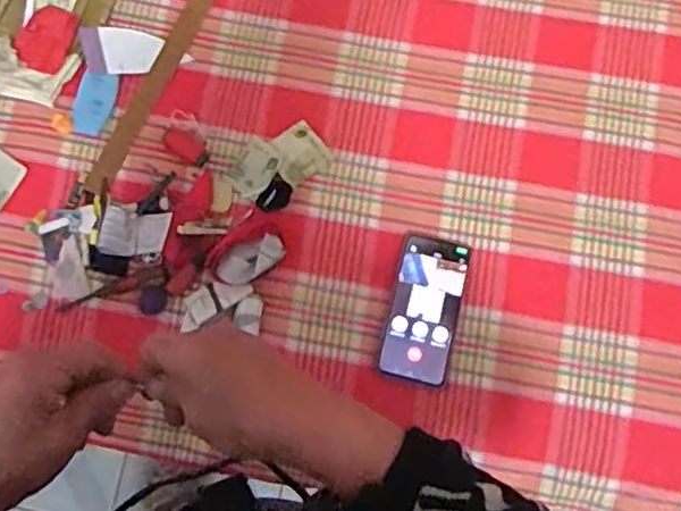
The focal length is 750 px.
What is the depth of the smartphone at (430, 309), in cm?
81.4
